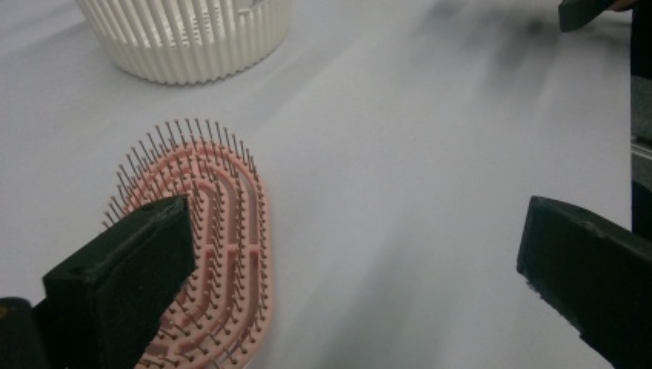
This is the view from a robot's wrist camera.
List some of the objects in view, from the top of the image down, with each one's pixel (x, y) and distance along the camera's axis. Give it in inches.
white plastic basket: [169, 42]; 8.1 in
pink hair brush: [220, 315]; 5.4 in

